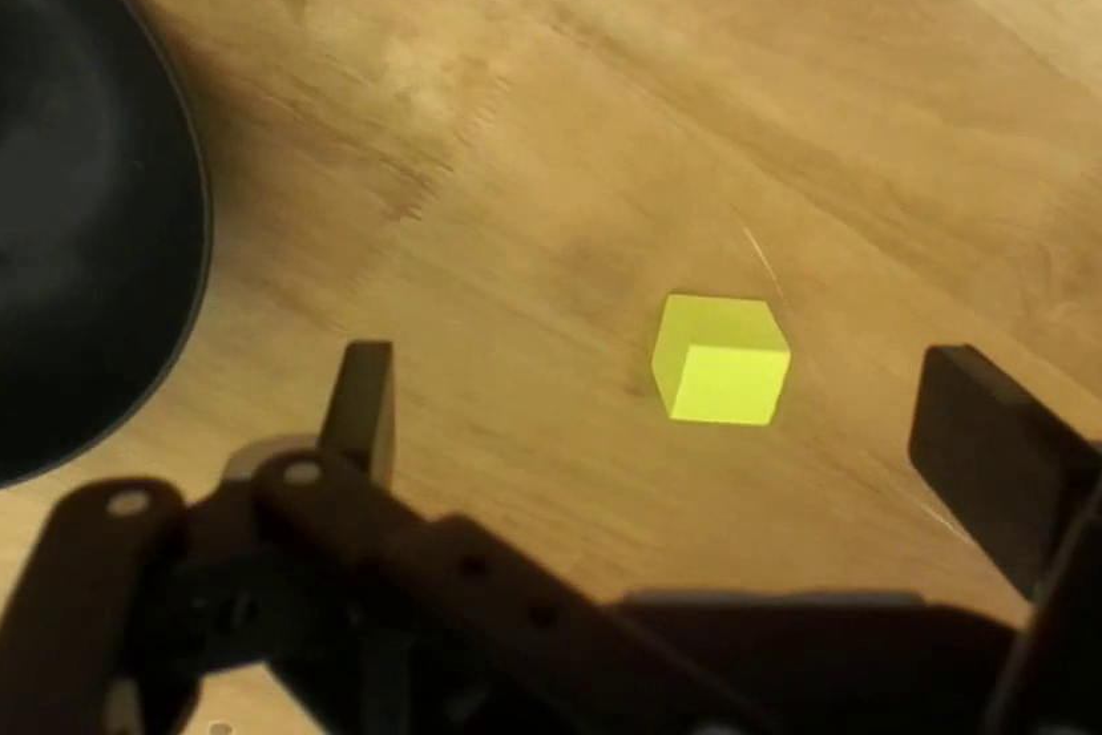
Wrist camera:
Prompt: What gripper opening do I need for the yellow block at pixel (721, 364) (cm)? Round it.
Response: Around 4 centimetres, I'd say.

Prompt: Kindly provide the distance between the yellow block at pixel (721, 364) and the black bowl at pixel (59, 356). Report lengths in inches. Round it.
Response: Just about 8 inches.

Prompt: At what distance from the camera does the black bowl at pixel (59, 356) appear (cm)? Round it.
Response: About 28 centimetres from the camera.

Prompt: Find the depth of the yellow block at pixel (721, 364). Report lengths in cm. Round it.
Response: Depth: 31 centimetres.

